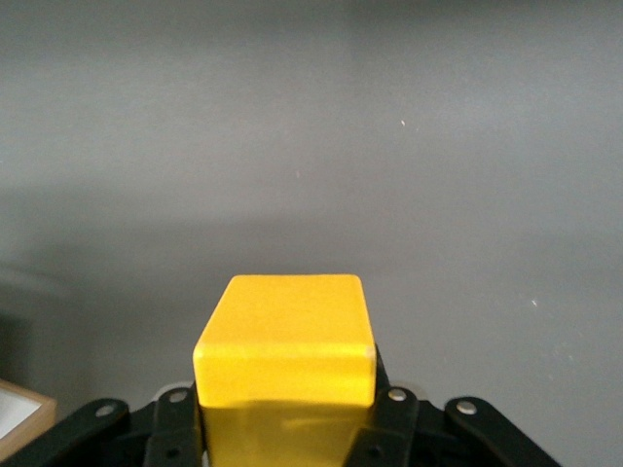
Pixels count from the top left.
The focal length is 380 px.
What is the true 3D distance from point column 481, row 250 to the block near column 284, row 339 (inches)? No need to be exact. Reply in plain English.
Straight-line distance, point column 481, row 250 to the block near column 284, row 339: 15 inches.
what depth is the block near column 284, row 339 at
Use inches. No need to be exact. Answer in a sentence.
The block near column 284, row 339 is at a depth of 4 inches.
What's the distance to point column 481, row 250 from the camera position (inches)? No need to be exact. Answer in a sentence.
In this image, the depth of point column 481, row 250 is roughly 17 inches.
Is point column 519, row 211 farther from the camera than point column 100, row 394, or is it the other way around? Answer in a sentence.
Of point column 519, row 211 and point column 100, row 394, the one sitting further away is point column 100, row 394.
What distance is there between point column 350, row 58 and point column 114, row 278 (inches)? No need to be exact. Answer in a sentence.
Point column 350, row 58 and point column 114, row 278 are 16 inches apart.
